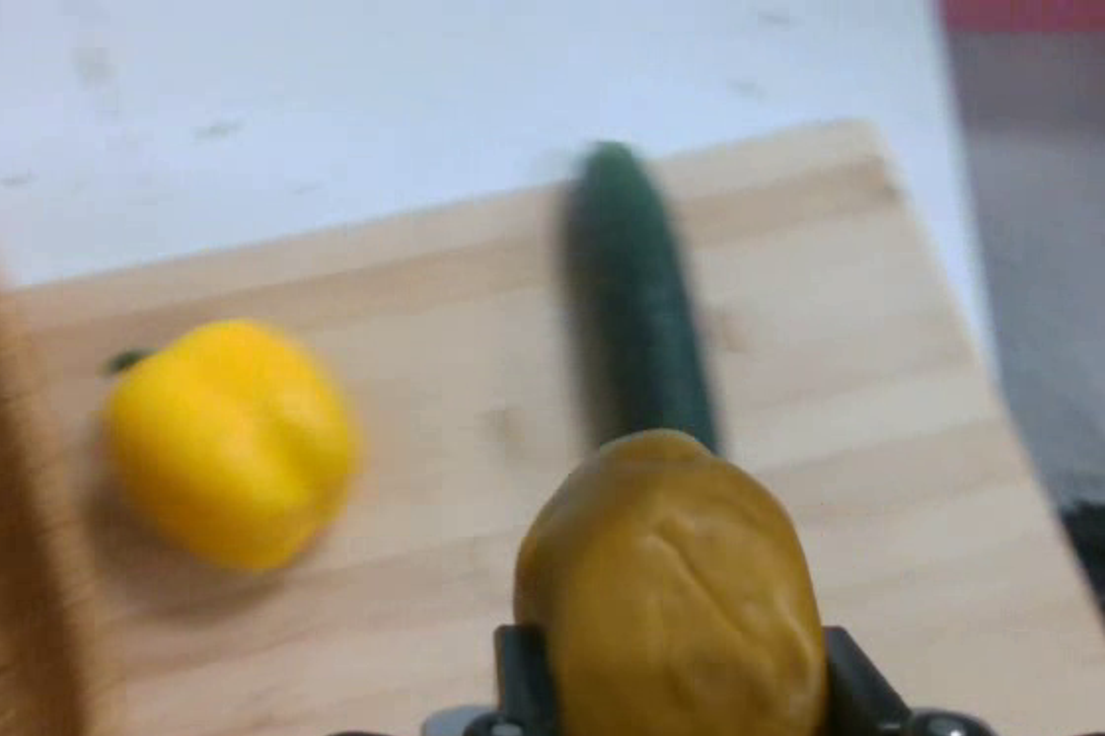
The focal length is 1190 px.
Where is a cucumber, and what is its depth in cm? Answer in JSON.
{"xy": [642, 356], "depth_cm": 42.5}
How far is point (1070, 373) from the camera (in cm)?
107.0
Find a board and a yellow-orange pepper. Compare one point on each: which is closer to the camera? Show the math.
Board: at (861, 405), depth ≈ 45.9 cm
Yellow-orange pepper: at (229, 429), depth ≈ 37.8 cm
Compare the depths: 37.8 < 45.9
Closer to the camera: yellow-orange pepper
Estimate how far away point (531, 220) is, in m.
0.481
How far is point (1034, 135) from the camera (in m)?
1.164
